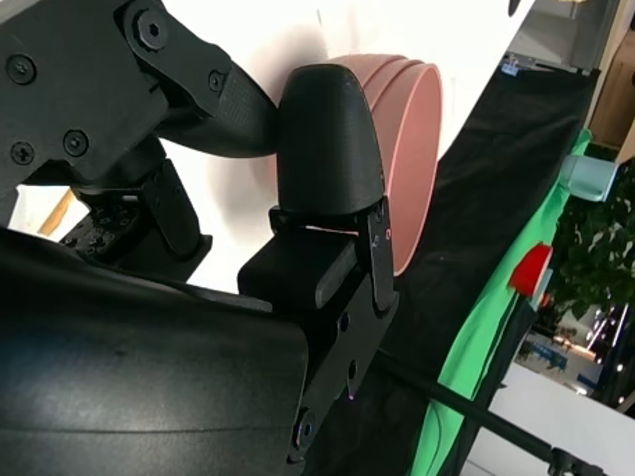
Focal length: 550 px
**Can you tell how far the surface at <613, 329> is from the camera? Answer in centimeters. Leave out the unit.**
429.5

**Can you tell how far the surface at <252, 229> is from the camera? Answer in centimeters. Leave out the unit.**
35.7

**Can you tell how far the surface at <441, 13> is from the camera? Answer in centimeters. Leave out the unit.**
50.6

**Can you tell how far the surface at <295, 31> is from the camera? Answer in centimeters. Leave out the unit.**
31.3

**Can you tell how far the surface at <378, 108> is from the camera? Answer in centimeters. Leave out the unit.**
27.8

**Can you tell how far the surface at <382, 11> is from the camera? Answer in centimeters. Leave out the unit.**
40.3

